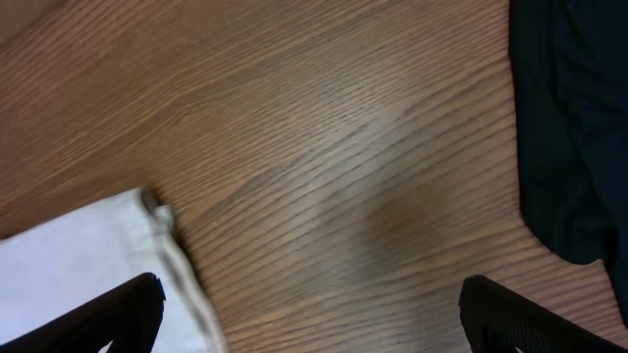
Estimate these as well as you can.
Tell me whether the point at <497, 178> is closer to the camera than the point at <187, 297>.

Yes.

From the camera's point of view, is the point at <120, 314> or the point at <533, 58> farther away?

point at <533, 58>

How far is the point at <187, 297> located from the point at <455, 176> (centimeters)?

26.9

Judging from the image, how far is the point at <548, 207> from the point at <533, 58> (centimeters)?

11.3

